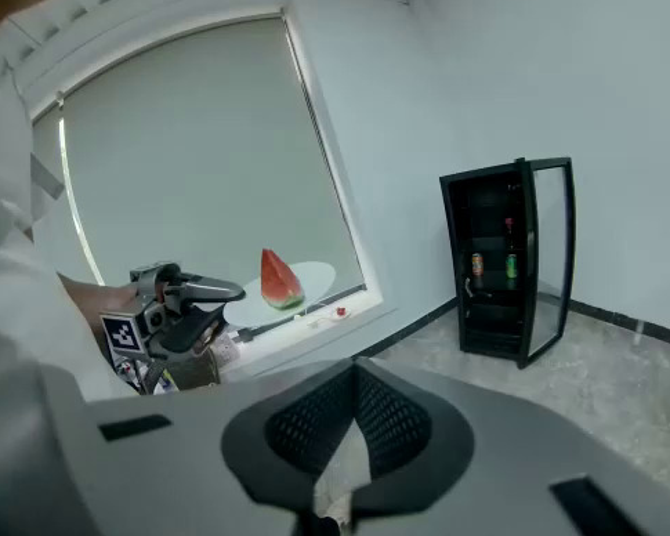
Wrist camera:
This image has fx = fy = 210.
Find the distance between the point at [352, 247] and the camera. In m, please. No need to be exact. about 1.34 m
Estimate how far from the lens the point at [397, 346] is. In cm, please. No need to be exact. about 135 cm
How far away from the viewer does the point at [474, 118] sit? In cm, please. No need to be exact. about 105 cm
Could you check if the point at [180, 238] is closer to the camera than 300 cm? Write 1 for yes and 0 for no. 1
